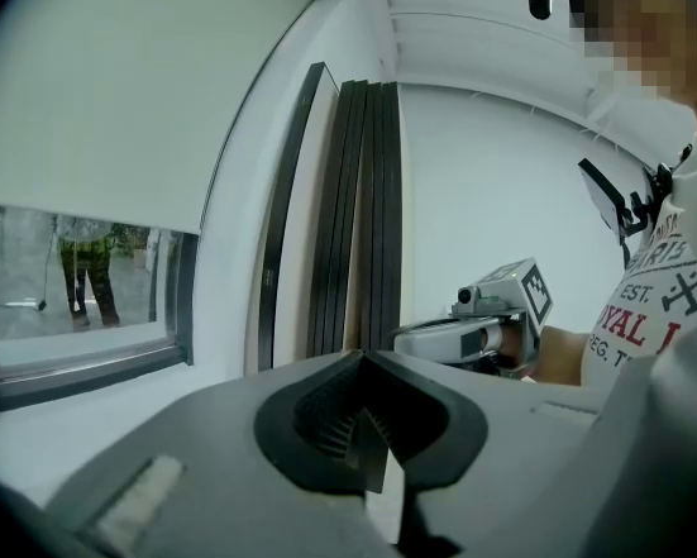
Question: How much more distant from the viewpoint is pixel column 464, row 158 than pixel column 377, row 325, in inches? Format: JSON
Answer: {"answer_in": 24.1}

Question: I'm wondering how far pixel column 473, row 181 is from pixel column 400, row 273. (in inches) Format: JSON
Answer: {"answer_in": 50.2}

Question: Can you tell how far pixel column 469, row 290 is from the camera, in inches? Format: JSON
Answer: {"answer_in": 7.9}

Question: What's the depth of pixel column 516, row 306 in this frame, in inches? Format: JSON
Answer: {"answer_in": 5.9}

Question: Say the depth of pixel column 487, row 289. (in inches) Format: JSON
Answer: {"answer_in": 7.3}

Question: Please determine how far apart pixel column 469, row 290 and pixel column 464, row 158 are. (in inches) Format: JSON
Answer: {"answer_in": 63.3}

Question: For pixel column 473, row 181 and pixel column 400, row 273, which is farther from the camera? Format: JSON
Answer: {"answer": "pixel column 473, row 181"}

